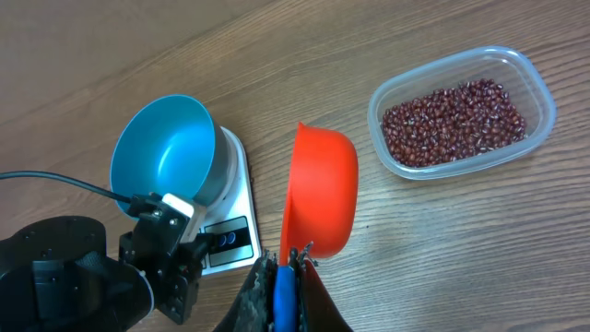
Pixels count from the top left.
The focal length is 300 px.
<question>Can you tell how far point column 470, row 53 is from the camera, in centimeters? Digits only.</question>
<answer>30.4</answer>
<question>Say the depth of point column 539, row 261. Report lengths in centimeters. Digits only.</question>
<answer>29.4</answer>
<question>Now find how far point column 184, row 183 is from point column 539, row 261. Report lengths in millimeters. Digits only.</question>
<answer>427</answer>
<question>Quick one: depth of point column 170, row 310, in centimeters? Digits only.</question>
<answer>31.3</answer>
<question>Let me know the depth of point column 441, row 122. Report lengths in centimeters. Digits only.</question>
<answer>32.3</answer>
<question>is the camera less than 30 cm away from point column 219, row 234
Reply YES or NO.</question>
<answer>NO</answer>
